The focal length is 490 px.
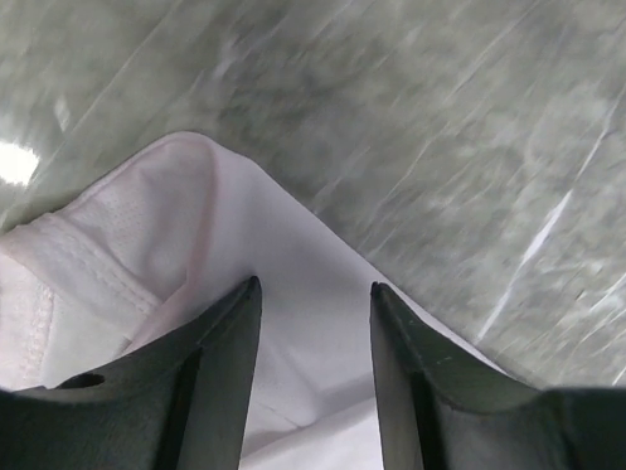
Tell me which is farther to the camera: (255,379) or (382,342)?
(255,379)

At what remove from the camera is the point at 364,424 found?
190 millimetres

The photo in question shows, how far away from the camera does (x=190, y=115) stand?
124 mm

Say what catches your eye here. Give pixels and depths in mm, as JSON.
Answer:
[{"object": "white t-shirt", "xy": [185, 243], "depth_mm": 138}]

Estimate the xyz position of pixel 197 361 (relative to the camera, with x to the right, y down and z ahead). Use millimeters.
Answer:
(-20, 22, 87)

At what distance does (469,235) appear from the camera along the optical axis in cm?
17.0

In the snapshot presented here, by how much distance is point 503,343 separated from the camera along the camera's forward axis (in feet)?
0.673

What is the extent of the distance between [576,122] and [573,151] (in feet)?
0.035

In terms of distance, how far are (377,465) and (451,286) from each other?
84 millimetres

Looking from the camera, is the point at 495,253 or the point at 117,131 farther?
the point at 495,253

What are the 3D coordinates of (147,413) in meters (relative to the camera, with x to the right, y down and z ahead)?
(-0.021, 0.023, 0.064)

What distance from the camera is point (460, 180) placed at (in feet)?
0.519

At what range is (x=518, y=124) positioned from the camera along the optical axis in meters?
0.155

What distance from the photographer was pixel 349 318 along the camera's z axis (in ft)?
0.550

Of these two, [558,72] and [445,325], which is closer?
[558,72]

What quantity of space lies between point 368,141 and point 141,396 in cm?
9.9

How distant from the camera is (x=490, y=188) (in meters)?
0.163

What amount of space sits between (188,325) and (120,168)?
4.6 centimetres
